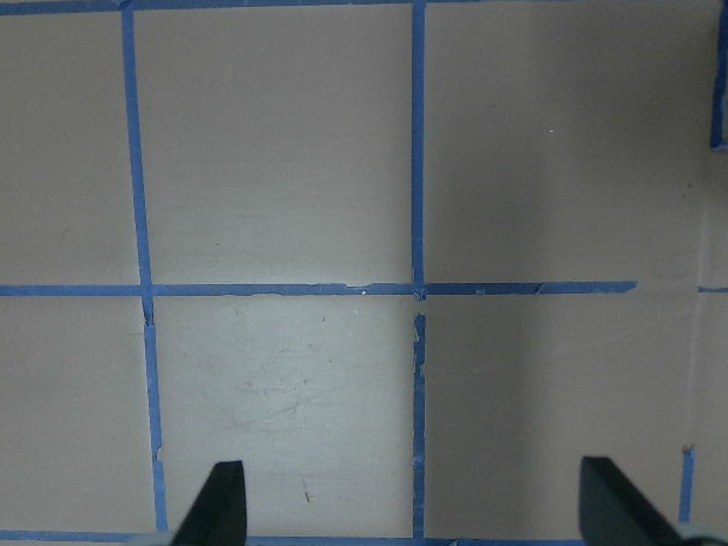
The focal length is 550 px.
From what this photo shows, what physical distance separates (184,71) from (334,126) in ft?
0.44

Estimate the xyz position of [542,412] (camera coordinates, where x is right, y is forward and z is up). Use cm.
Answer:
(15.9, 48.8, -12.5)

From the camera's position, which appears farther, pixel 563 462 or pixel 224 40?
pixel 563 462

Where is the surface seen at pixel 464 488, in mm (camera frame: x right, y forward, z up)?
(92, 501, -198)

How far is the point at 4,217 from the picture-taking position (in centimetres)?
48.2

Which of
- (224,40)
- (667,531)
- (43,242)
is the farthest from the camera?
(43,242)

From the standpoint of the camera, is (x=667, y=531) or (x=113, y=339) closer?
(x=667, y=531)

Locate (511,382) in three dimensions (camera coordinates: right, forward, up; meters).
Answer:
(0.131, 0.486, -0.098)

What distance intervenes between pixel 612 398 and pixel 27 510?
0.56 meters

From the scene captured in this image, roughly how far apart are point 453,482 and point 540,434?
0.09 metres

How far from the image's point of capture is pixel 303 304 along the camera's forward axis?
482 mm

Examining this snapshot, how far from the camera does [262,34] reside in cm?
45.3

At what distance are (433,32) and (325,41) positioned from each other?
8.9cm

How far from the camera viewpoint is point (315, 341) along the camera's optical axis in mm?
486

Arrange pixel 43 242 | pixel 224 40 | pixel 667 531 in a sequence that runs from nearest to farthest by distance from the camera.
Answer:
pixel 667 531 < pixel 224 40 < pixel 43 242

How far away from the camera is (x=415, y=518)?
1.662 feet

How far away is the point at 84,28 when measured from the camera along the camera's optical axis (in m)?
0.46

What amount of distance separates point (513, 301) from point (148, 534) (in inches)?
16.00

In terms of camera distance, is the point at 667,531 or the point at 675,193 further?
the point at 675,193

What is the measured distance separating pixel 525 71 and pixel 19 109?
42.8 cm

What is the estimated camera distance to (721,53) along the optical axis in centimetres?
44.1

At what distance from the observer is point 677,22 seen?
17.30 inches

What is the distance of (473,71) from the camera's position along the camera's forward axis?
0.45 meters
